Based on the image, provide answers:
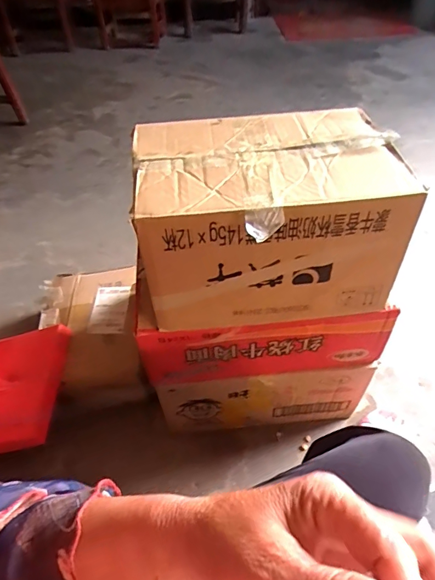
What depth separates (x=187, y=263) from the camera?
504mm

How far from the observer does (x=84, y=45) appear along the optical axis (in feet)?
6.763

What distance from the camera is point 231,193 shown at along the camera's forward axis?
0.476 metres

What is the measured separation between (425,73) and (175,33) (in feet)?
3.997

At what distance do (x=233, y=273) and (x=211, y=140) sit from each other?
0.182m

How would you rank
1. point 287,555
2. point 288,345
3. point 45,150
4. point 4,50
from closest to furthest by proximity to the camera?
point 287,555 → point 288,345 → point 45,150 → point 4,50

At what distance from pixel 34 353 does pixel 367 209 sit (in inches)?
25.27

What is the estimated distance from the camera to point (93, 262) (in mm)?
1186

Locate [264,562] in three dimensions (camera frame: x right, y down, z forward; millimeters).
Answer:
(20, 114, 176)

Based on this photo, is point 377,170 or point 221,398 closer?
point 377,170

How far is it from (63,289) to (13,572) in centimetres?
74.5

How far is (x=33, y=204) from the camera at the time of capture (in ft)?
4.354

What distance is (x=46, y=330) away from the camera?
833 millimetres

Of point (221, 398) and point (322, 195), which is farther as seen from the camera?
point (221, 398)

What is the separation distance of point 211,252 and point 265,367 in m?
0.265

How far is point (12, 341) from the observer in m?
0.859

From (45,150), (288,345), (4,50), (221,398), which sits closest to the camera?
(288,345)

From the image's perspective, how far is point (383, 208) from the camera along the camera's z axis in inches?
18.37

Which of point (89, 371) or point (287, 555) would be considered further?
point (89, 371)

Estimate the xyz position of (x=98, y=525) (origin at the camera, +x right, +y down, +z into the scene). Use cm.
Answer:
(-6.8, 13.4, 23.7)

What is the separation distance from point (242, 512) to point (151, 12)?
7.953ft

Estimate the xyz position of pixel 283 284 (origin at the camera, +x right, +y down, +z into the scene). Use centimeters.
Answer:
(8.5, -0.8, 53.9)

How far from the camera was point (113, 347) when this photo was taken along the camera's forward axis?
32.76 inches
